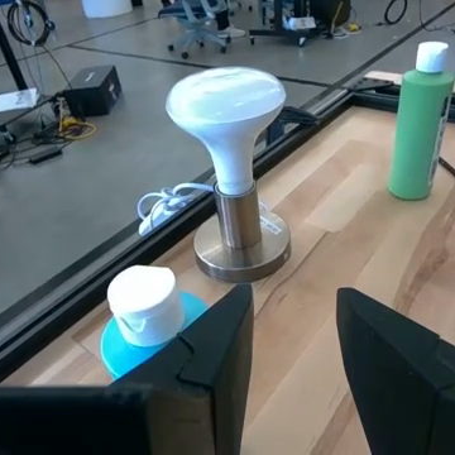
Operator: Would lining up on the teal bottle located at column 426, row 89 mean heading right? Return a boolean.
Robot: True
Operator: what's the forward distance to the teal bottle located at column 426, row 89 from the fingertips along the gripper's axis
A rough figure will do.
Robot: The gripper's remaining advance to be level with the teal bottle located at column 426, row 89 is 32 centimeters.
